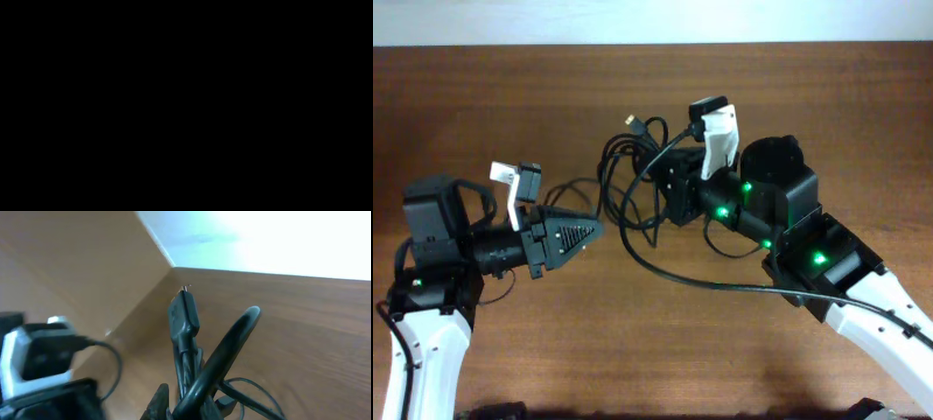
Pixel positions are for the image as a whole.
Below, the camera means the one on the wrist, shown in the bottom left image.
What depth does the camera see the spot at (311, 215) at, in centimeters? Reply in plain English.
The camera is separated from the spot at (311, 215) by 42.8 centimeters.
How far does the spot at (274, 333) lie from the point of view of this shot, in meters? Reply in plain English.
The distance between the lens and the spot at (274, 333) is 0.478 meters.
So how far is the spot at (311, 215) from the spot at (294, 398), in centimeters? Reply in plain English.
The distance separating the spot at (311, 215) and the spot at (294, 398) is roughly 36.3 centimeters.
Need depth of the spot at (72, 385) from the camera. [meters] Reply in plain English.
In camera coordinates, the spot at (72, 385) has a depth of 0.201 meters.
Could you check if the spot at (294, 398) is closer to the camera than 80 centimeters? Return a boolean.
True
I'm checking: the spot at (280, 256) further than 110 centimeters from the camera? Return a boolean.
False
